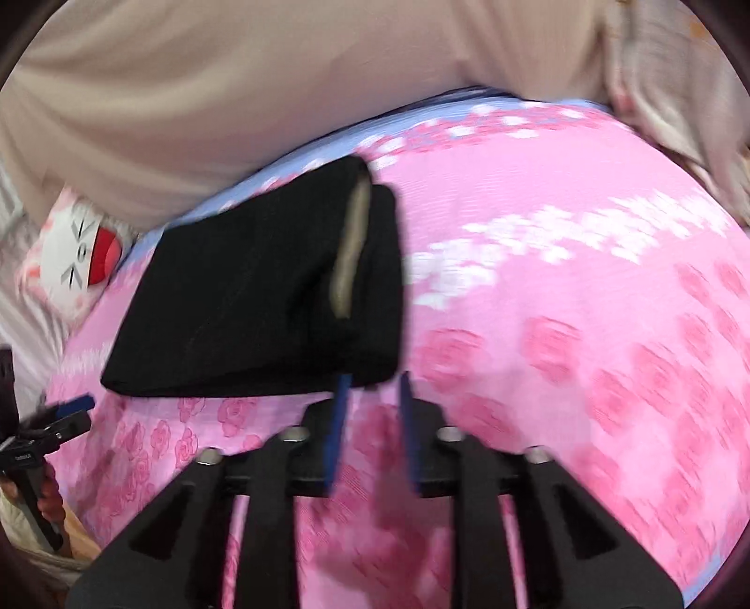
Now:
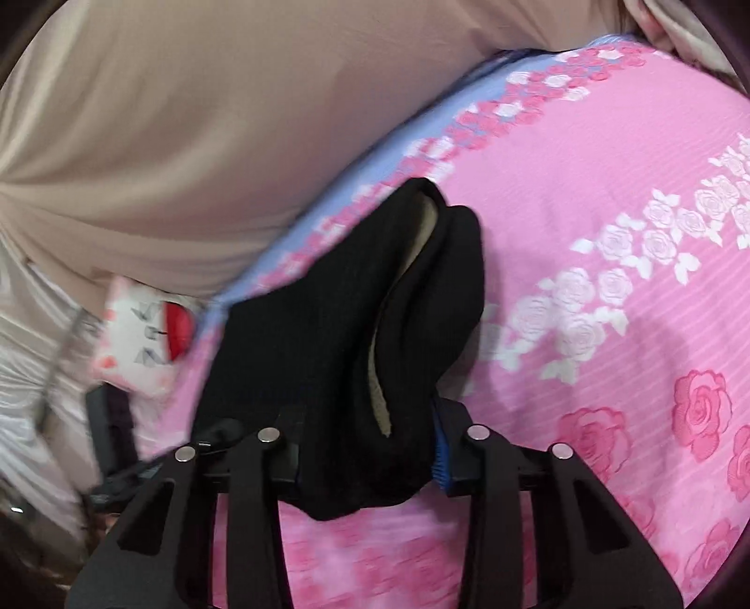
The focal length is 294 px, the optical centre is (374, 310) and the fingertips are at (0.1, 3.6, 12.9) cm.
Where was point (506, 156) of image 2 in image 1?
[442, 163]
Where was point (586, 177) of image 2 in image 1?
[497, 188]
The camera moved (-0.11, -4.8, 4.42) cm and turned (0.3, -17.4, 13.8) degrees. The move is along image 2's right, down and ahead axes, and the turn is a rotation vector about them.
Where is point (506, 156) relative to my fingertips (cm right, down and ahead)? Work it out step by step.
Match in image 1: (442, 163)
Lens distortion: too large to triangulate
Estimated depth ≈ 21.2 cm
Right of the camera ≈ 11.6 cm
Down from the camera ≈ -13.5 cm
Offset = (right, down, depth) - fingertips = (11.6, -13.5, 21.2) - (0.1, 3.6, 12.9) = (11.5, -17.1, 8.3) cm
Is that point where the fingertips would close? no
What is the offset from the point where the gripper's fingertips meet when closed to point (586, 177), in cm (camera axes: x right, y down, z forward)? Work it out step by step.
Match in image 1: (497, 188)
Lens distortion: too large to triangulate
Estimated depth ≈ 14.4 cm
Right of the camera ≈ 14.4 cm
Down from the camera ≈ -9.0 cm
Offset = (right, down, depth) - fingertips = (14.4, -9.0, 14.4) - (0.1, 3.6, 12.9) = (14.3, -12.6, 1.5) cm
Is that point where the fingertips would close? no
